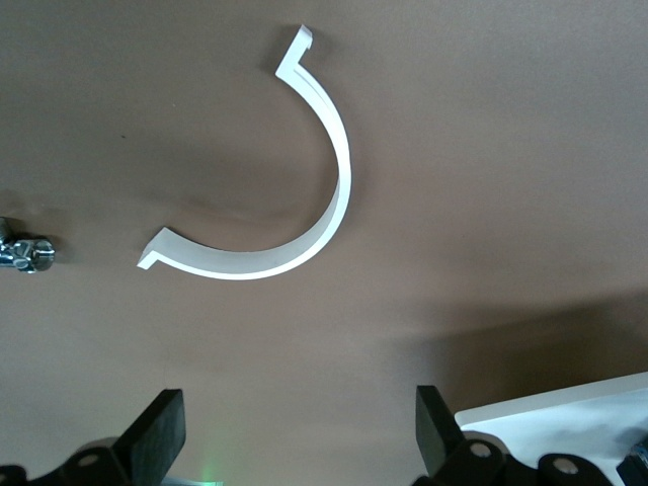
Is distance camera to the curved white clip at [343, 184] smaller than 54 cm? yes
I'd like to know the distance between the spot at pixel [195, 110] and the curved white clip at [343, 184]. No need to be exact. That's roughly 10 cm.
Check whether the spot at pixel [146, 442] lies at a greater depth than the spot at pixel [143, 191]. no
Estimate depth: the spot at pixel [32, 276]. No need to be exact. 31 cm or so.
What distance separates the spot at pixel [516, 405] from the camera? No need to be exact. It's about 28 cm away.
closest to cam between the spot at pixel [195, 110] and the spot at pixel [449, 368]? That would be the spot at pixel [195, 110].
